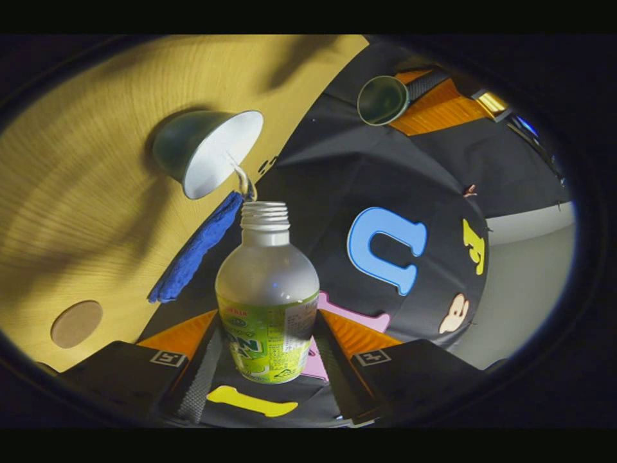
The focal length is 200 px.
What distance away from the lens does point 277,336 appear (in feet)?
0.32

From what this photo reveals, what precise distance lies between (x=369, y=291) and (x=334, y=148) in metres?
0.56

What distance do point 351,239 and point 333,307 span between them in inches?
9.60

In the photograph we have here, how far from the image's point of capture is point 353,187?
676 mm

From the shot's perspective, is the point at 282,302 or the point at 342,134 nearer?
the point at 282,302

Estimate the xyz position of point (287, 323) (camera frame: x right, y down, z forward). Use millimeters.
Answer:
(-10, 58, 98)

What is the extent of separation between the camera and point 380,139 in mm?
564

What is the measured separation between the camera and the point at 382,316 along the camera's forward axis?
539mm

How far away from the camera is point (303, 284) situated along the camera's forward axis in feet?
0.34

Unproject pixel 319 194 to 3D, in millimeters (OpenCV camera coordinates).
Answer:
(40, -142, 652)

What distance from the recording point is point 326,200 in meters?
0.65

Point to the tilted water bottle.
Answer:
(267,289)

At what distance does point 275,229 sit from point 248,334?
0.236 ft

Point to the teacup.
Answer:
(206, 157)

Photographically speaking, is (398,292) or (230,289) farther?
(398,292)

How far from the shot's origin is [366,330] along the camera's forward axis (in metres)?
0.10

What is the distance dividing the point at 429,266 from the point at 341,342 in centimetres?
75.1

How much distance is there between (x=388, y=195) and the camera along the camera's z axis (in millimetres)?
645

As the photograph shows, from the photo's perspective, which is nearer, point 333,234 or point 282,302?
point 282,302
